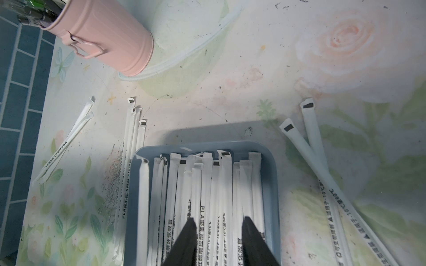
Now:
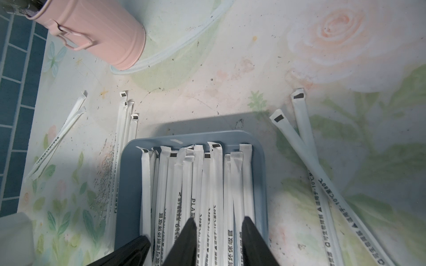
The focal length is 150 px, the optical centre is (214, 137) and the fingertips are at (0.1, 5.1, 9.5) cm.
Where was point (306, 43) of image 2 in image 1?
[315, 53]
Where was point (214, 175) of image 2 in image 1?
[224, 182]
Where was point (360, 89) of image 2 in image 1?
[370, 100]
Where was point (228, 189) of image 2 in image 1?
[238, 197]
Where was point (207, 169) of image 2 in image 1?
[216, 177]
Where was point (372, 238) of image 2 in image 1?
[384, 250]
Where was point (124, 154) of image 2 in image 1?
[132, 160]
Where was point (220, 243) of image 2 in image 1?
[230, 251]
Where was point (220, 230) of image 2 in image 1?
[230, 238]
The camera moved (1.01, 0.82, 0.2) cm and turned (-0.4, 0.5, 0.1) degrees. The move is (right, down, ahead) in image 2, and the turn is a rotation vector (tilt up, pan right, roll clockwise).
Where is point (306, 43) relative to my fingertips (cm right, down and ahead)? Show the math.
Match in image 1: (315, 53)
Lens distortion: small
Without the rotation = (315, 53) rotated by (0.4, -0.5, -0.1) degrees = (313, 52)
Parallax in y = 52 − 43 = 9 px, too small to triangulate
Estimated depth ≈ 17.5 cm
Right of the camera ≈ 10.7 cm
Down from the camera ≈ -10.3 cm
Offset = (right, down, depth) − fingertips = (10.7, -10.3, 17.5) − (0.1, 5.1, 9.5) = (10.6, -15.4, 8.0) cm
If I closed now, would that point be between the fingertips? no
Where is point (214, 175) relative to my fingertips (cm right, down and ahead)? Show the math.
Match in image 1: (224, 182)
Lens distortion: small
Without the rotation = (224, 182) rotated by (0.4, -0.5, -0.1) degrees = (223, 181)
Parallax in x = 223 − 214 = 9 px, too small to triangulate
Estimated depth ≈ 18.3 cm
Right of the camera ≈ 0.0 cm
Down from the camera ≈ 4.3 cm
Offset = (right, down, depth) − fingertips = (0.0, 4.3, 18.3) − (0.1, 5.1, 9.5) = (-0.1, -0.8, 8.8) cm
If I closed now, would that point be between the fingertips? no
